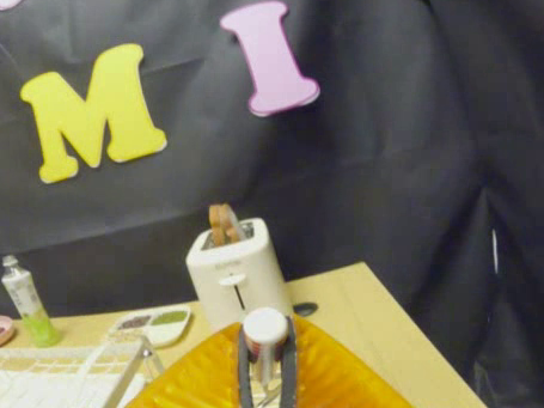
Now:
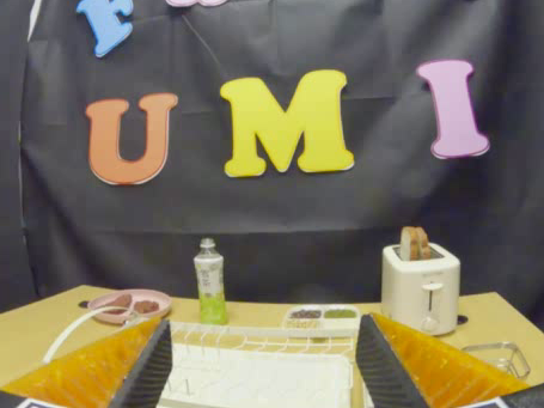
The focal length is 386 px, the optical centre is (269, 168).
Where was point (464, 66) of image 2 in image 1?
[275, 7]
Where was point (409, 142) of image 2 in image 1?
[223, 106]
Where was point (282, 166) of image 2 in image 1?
[94, 161]
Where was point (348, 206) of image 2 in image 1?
[172, 191]
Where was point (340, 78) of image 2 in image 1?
[135, 51]
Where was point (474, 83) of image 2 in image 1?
[290, 23]
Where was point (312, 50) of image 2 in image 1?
[106, 29]
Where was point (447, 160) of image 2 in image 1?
[271, 117]
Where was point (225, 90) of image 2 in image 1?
[25, 92]
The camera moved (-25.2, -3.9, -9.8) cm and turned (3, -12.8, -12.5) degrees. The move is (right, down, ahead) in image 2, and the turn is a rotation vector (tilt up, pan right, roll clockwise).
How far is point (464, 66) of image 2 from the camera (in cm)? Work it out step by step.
Match in image 1: (275, 7)
Lens distortion: too large to triangulate
Depth by eye ≈ 97.5 cm
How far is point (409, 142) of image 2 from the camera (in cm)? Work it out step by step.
Match in image 1: (223, 106)
Lens distortion: too large to triangulate
Depth by eye ≈ 98.3 cm
